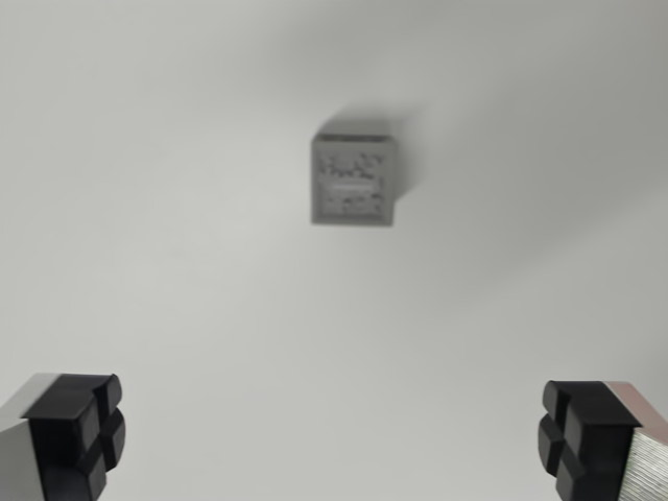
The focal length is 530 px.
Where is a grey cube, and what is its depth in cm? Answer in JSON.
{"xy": [353, 167], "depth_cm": 33.7}
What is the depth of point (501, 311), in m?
0.419
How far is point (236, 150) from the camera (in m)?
0.384
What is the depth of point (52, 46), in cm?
36.4
